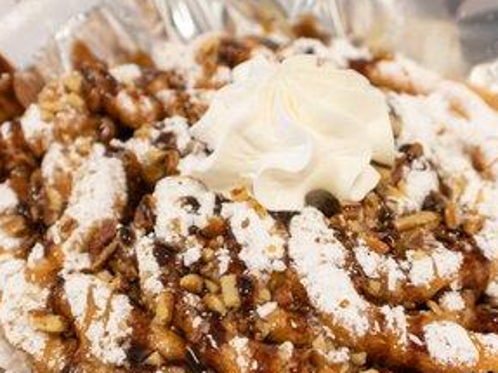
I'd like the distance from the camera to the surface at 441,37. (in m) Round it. Close to 0.43 m.
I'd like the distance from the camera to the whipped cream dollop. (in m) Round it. Close to 0.34 m.
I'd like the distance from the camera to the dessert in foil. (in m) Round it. Close to 0.32 m.
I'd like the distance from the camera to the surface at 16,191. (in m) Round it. Close to 0.35 m.
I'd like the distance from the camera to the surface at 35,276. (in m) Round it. Close to 0.33 m.
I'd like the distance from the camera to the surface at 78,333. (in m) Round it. Close to 0.32 m.
